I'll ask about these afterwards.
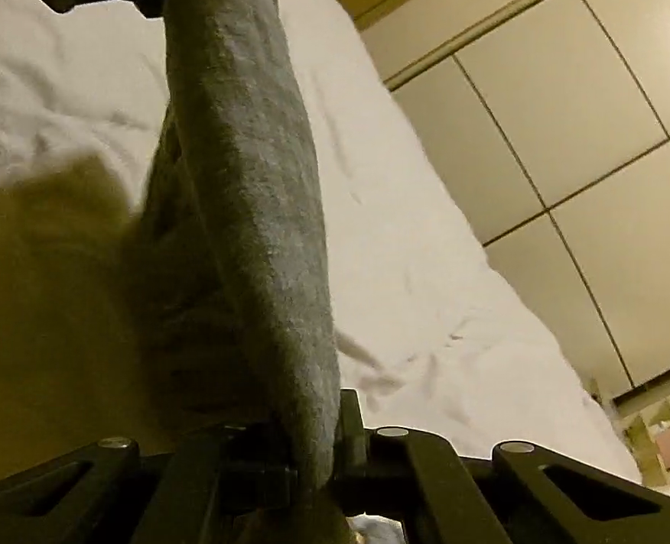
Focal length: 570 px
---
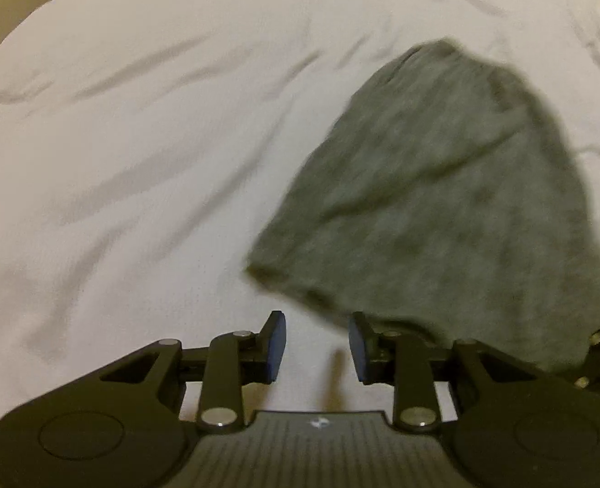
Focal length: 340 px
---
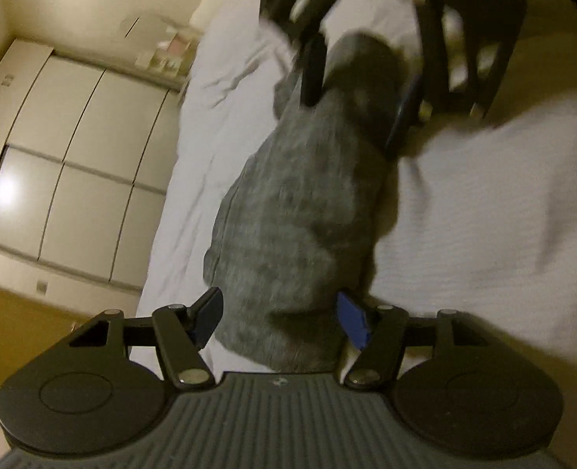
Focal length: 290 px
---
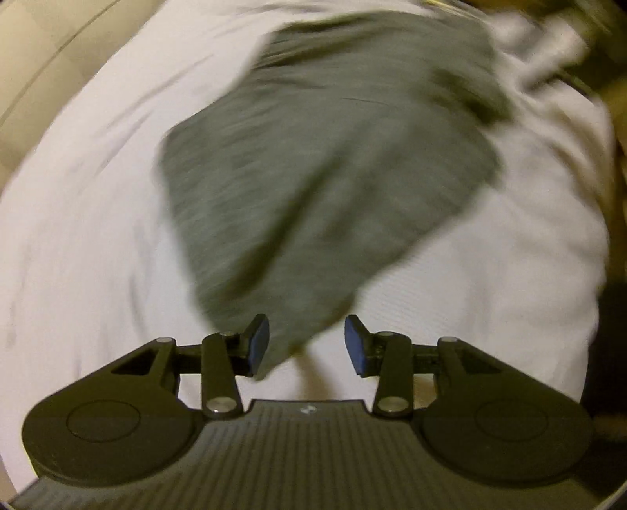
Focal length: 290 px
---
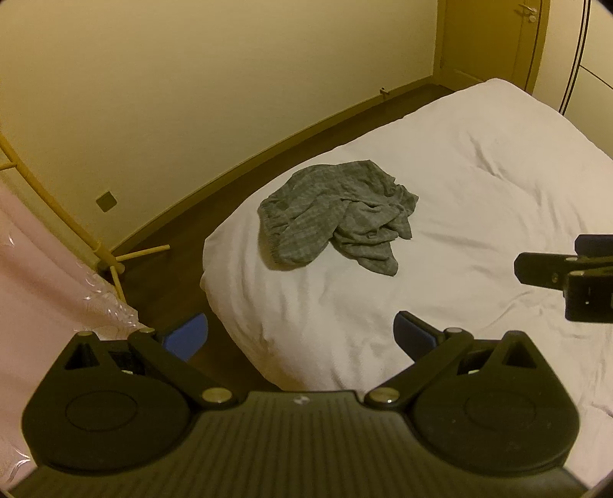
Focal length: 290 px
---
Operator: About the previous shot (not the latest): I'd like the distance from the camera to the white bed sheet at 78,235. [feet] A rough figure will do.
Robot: 1 ft
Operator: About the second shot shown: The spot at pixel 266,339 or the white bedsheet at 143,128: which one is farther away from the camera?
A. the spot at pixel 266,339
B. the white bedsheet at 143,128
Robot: B
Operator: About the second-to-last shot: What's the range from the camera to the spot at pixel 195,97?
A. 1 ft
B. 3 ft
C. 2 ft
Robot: A
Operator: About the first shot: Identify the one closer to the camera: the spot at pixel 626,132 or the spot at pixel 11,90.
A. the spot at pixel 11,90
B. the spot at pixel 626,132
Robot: A
